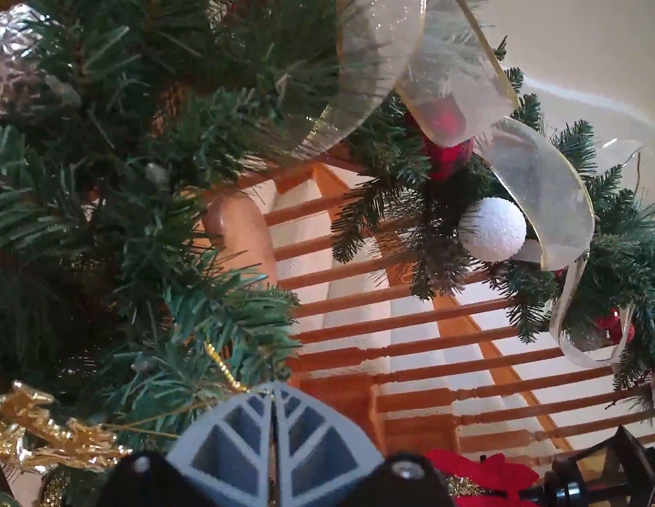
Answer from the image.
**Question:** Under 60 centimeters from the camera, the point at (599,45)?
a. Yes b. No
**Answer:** b. No

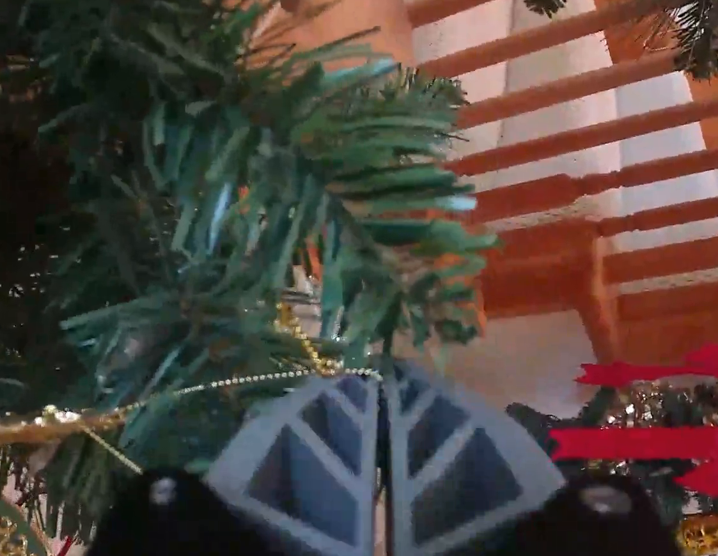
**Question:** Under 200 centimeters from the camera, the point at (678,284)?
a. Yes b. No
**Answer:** a. Yes

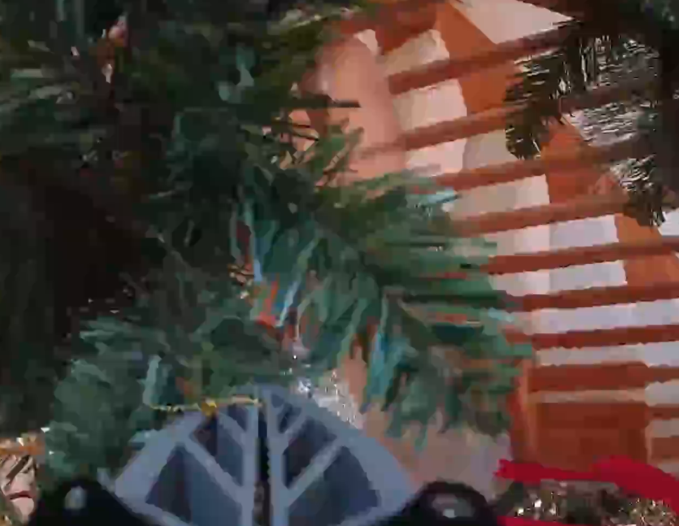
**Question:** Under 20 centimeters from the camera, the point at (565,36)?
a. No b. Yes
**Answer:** a. No

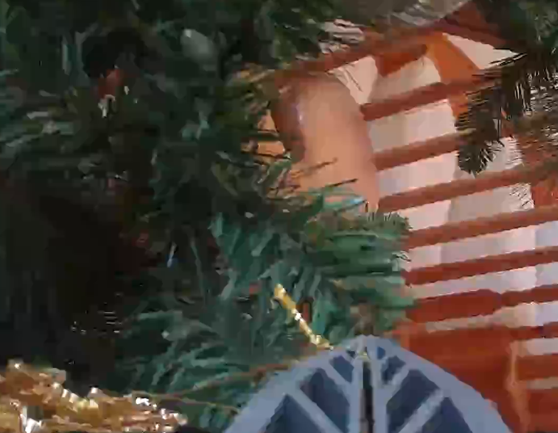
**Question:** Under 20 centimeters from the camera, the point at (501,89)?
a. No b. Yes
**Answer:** a. No

